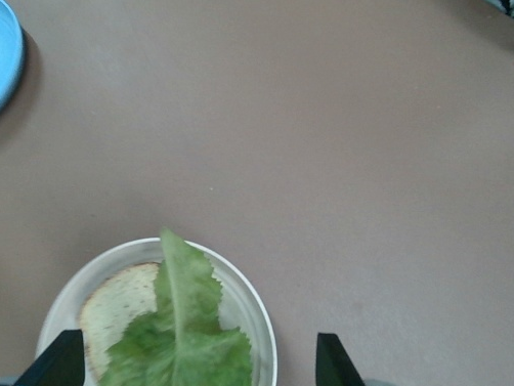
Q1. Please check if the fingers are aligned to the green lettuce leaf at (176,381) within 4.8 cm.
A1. No.

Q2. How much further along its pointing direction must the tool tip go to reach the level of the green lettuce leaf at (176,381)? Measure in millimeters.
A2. ~128 mm.

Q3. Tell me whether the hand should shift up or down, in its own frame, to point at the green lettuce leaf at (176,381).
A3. Down.

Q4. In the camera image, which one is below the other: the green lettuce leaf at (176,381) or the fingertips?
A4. The green lettuce leaf at (176,381).

